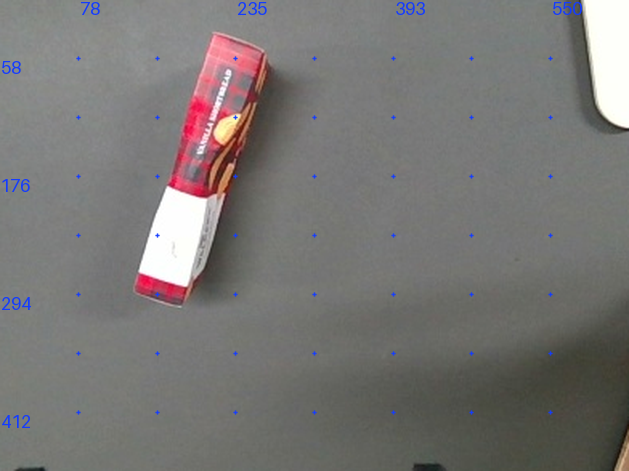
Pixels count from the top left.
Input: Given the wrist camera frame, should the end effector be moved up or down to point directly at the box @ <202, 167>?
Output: From the wrist cam's viewpoint, getting the tool on the box @ <202, 167> means going up.
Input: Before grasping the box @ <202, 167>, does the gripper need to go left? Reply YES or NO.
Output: YES.
